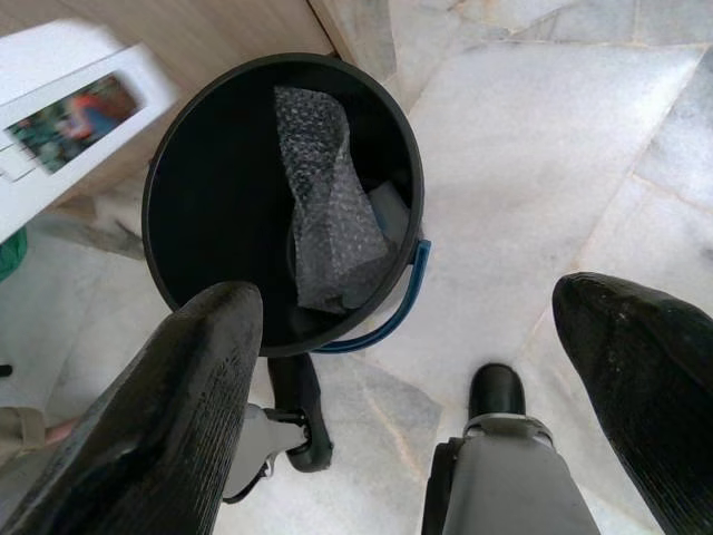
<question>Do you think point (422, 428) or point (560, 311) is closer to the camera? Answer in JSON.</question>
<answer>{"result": "point (560, 311)"}</answer>
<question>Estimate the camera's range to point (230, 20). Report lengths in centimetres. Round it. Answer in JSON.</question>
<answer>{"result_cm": 51}</answer>
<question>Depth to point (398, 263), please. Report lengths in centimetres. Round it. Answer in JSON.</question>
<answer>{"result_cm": 39}</answer>
